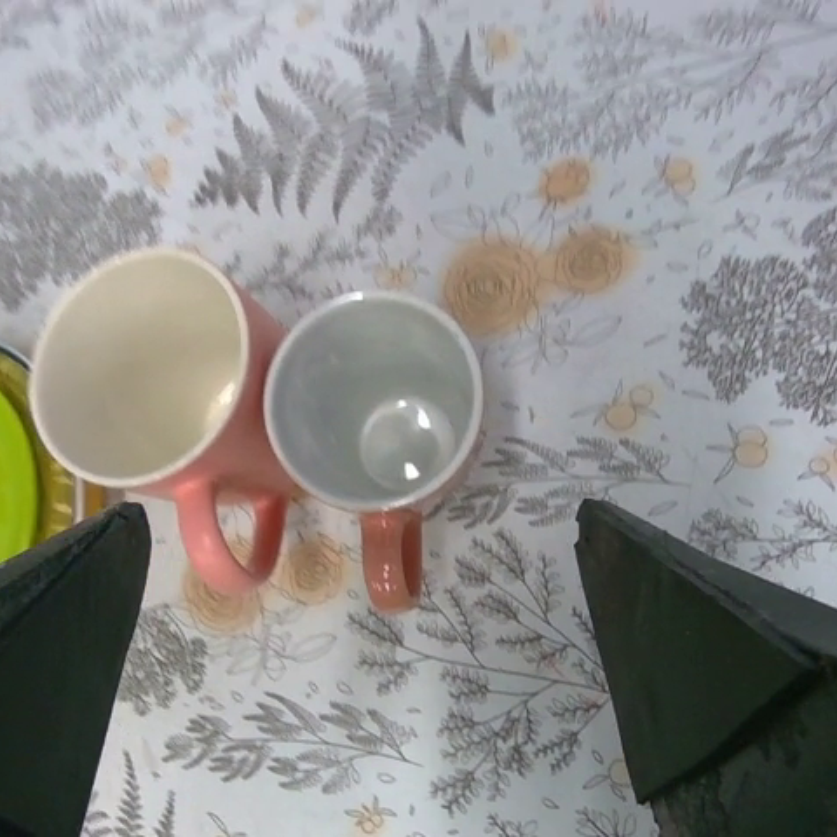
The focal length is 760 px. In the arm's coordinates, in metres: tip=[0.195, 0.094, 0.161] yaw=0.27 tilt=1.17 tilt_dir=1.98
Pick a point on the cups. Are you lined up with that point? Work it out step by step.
Cups: at (375, 457)
Going straight down, the gripper lands at: (494, 575)
Gap right in the image ≈ -0.047 m
Gap up in the image ≈ 0.050 m
Image right, in the arm's axes = (cos(yaw), sin(yaw)) = (cos(0.27), sin(0.27)) = (0.964, 0.267)
Image up, in the arm's axes = (-sin(yaw), cos(yaw)) = (-0.267, 0.964)
Move = gap right × image right + gap up × image up = -0.047 × (0.964, 0.267) + 0.050 × (-0.267, 0.964) = (-0.059, 0.036) m
Goal = tip + move = (0.195, 0.094) + (-0.059, 0.036) = (0.136, 0.130) m
Distance to move = √((-0.059)² + 0.036²) = 0.069 m
Lined up (within 0.02 m)? 0.069 ≥ 0.02, so no
